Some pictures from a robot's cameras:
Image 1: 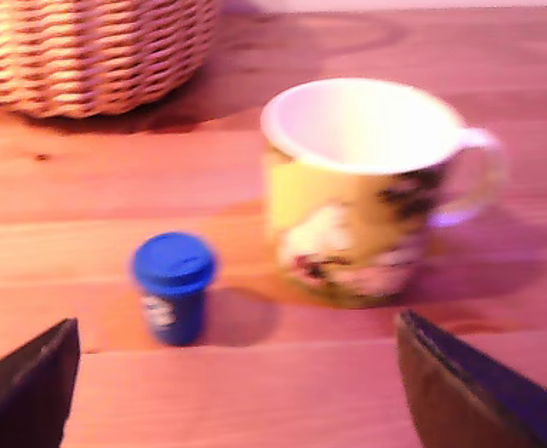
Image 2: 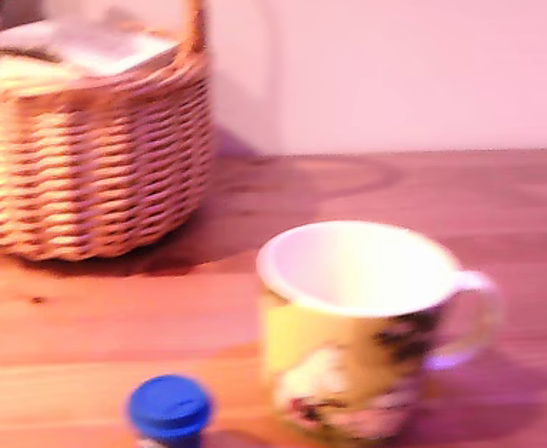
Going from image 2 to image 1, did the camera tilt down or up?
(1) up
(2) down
2
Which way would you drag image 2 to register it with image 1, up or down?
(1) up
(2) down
1
